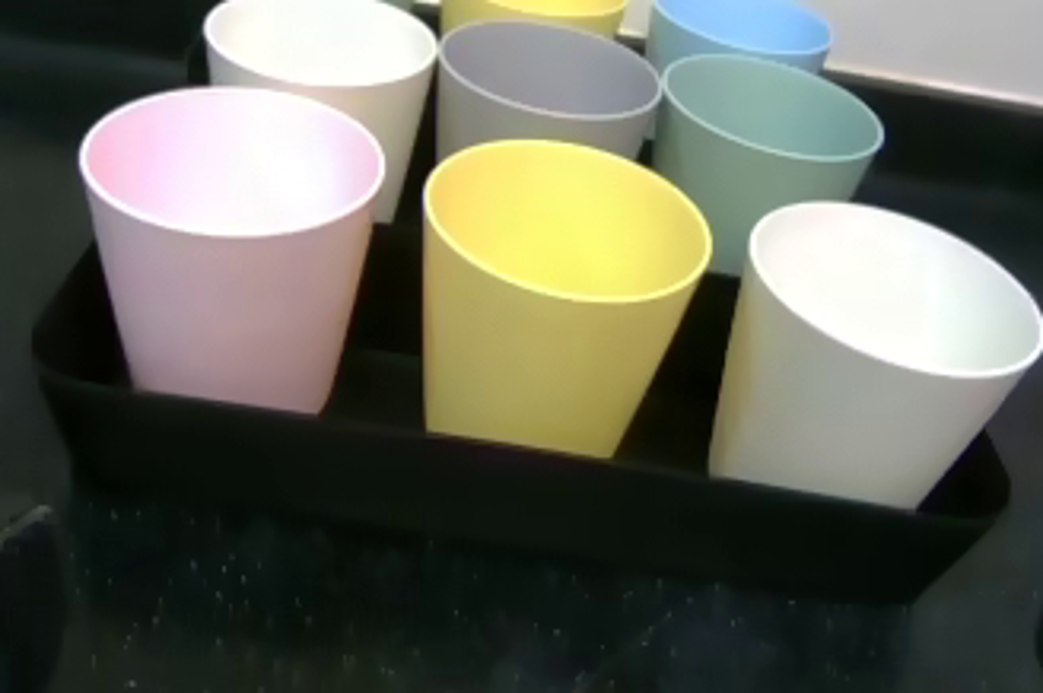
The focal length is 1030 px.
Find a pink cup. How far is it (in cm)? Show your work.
Position in the image: (230, 240)
Endpoints: (92, 224), (363, 263)
Size in the image = √((363 − 92)² + (263 − 224)²) = 274 px
Real size ≈ 7.1 cm
Distance from the camera = focal length × real size / size in the image = 1030 × 7.1 / 274 = 26.7 cm
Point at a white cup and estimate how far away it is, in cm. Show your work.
Position in the image: (869, 354)
Endpoints: (733, 330), (1015, 383)
Size in the image = √((1015 − 733)² + (383 − 330)²) = 287 px
Real size ≈ 7.0 cm
Distance from the camera = focal length × real size / size in the image = 1030 × 7.0 / 287 = 25.1 cm
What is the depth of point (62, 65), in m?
0.495
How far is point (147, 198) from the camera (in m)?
0.299
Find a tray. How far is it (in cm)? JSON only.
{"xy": [462, 497], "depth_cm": 28.1}
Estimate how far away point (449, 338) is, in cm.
27.5
